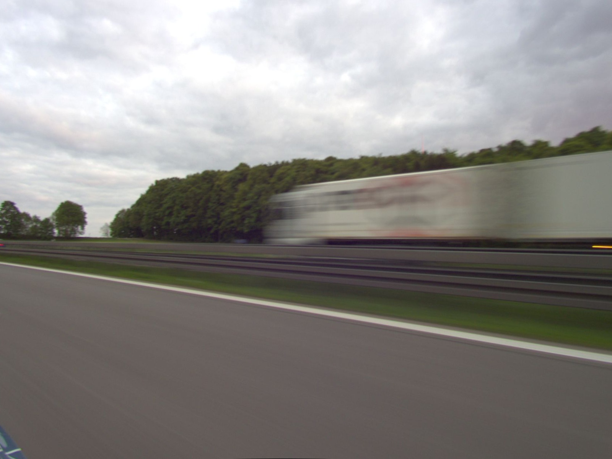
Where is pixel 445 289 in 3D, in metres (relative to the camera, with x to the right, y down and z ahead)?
(2.33, 0.97, 6.55)

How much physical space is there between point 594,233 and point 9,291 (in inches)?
673

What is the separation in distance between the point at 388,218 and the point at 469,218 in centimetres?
320

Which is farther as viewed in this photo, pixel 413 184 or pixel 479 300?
pixel 413 184

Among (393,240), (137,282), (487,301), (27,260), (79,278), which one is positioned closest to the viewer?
(487,301)

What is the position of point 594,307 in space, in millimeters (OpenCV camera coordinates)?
(3870, 1019, 5353)

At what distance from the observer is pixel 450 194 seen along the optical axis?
584 inches

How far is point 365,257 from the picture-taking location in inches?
306

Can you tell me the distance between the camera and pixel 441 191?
14997 millimetres

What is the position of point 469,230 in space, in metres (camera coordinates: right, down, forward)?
(6.00, 0.04, 14.42)

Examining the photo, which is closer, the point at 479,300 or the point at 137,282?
the point at 479,300

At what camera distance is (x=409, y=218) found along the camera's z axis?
51.8 feet

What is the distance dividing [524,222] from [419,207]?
3641 mm

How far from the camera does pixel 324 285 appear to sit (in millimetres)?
8980

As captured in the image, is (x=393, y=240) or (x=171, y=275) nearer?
(x=171, y=275)

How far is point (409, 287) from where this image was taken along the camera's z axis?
6923 mm

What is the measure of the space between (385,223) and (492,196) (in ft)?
13.7

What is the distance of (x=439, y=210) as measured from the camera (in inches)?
593

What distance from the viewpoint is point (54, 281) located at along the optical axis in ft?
38.7

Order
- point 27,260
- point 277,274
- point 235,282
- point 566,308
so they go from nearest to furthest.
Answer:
1. point 566,308
2. point 277,274
3. point 235,282
4. point 27,260

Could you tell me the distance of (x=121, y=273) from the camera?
13.3m

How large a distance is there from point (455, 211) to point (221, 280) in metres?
9.10

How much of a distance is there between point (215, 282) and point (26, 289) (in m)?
5.09
